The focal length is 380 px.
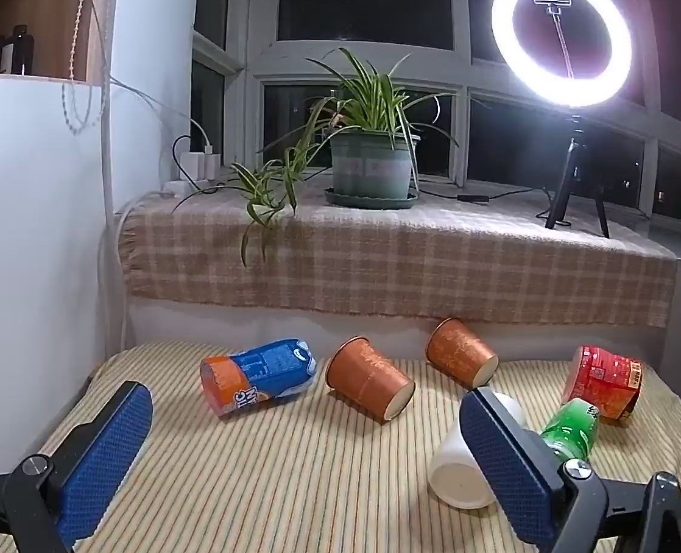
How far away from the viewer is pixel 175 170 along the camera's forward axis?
659 mm

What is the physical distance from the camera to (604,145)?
44.07 inches

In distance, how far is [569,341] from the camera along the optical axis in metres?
0.511

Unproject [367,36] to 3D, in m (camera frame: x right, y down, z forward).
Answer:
(0.104, -0.761, 1.022)

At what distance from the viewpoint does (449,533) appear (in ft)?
0.814

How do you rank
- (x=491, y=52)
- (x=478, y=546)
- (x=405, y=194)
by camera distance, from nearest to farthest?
1. (x=478, y=546)
2. (x=405, y=194)
3. (x=491, y=52)

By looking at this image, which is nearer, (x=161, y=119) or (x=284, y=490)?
(x=284, y=490)

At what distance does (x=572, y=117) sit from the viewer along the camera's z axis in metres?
0.494

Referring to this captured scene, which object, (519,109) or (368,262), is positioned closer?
(368,262)

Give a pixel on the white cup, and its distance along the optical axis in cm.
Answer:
(454, 469), 26.3 cm

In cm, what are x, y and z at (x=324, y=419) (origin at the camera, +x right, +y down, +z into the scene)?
(-1.5, 15.6, 38.8)

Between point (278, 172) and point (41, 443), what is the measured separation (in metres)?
0.451

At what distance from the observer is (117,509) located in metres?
0.232

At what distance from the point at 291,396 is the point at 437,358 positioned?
194 millimetres

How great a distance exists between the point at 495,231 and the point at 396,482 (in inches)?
13.10

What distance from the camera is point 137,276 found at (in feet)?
1.625

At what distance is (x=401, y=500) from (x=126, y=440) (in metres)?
0.277

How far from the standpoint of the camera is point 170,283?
49.8cm
